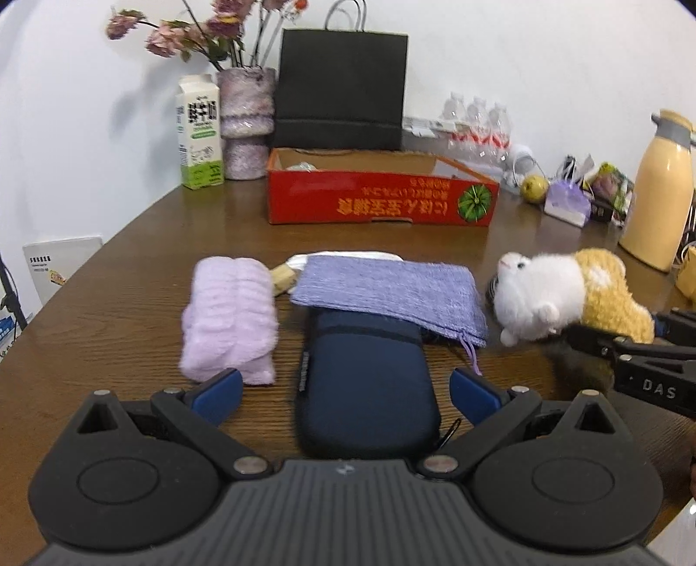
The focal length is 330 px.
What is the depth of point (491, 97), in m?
0.66
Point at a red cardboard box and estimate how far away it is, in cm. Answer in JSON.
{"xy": [353, 185], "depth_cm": 39.0}
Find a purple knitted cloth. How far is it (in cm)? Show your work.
Position in the image: (431, 295)
Edge pixels: (306, 266), (482, 311)
Apparent size = sqrt((482 - 306)^2 + (311 - 266)^2) = 182 px
Physical size ≈ 13.6 cm
Distance from the camera = focal length * physical size / apparent size = 330 * 13.6 / 182 = 24.7 cm
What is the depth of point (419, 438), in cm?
13.4
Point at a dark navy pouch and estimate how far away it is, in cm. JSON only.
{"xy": [366, 399], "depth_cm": 14.8}
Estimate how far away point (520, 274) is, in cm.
19.1
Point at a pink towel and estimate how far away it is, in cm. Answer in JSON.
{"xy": [228, 321], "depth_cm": 17.4}
